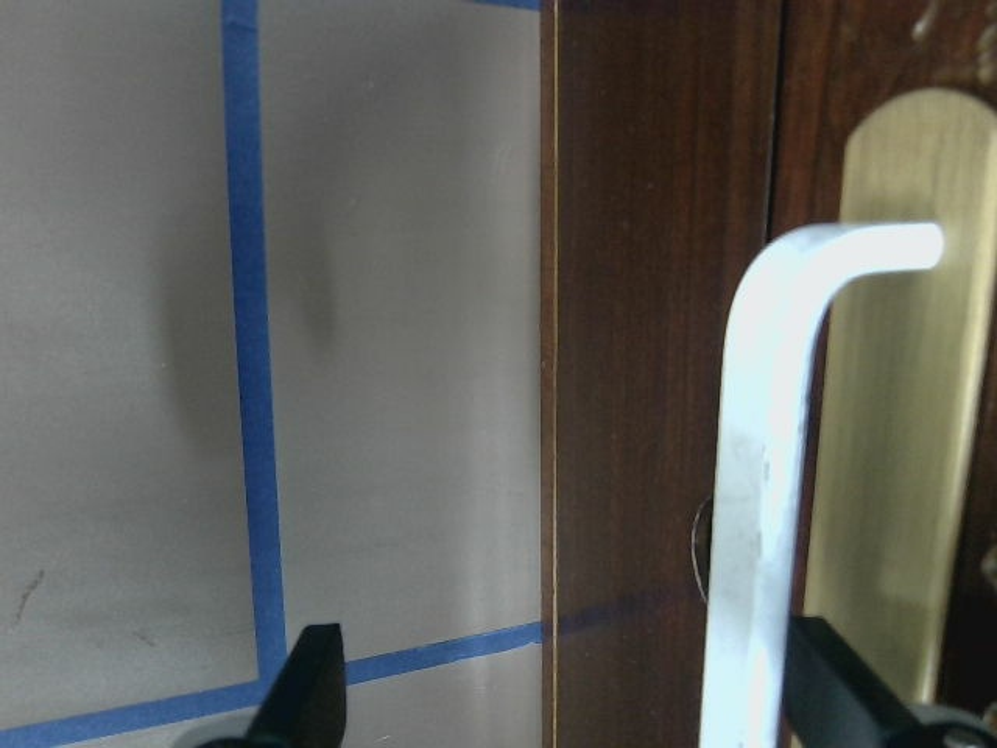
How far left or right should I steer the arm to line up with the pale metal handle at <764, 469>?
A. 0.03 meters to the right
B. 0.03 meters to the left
A

